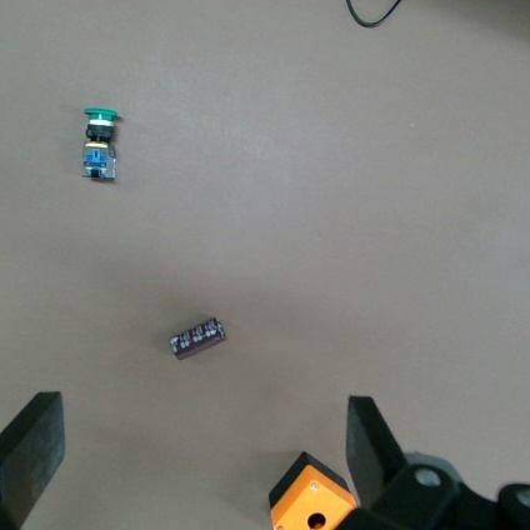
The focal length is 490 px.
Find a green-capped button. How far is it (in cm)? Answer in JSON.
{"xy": [99, 144], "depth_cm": 53.9}
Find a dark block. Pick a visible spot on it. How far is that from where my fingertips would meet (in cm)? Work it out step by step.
Where the fingertips would meet: at (210, 408), depth ≈ 16.4 cm
Dark block: at (198, 339), depth ≈ 57.4 cm
Ahead = object depth - fingertip depth = 57.4 - 16.4 = 41.0 cm
Right of the fingertips ≈ -4.1 cm
Down from the fingertips ≈ 6.8 cm
Straight-line distance = √(ahead² + right² + down²) = √(41.0² + (-4.1)² + 6.8²) = 41.8 cm
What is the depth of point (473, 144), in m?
0.594
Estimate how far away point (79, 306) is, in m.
0.589
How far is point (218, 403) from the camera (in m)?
0.607
